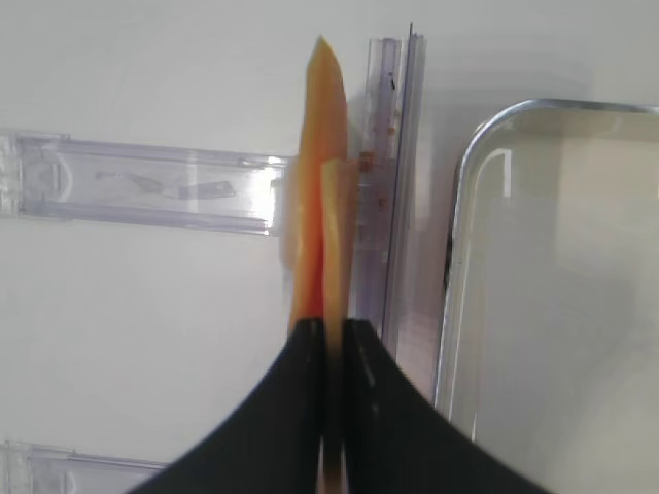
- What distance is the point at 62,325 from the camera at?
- Roughly 0.235 metres.
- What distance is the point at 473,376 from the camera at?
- Roughly 0.222 metres.
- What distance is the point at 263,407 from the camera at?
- Roughly 0.079 metres.
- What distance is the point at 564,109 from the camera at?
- Roughly 0.183 metres.
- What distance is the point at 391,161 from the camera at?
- Roughly 0.211 metres.
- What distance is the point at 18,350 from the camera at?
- Roughly 0.238 metres.
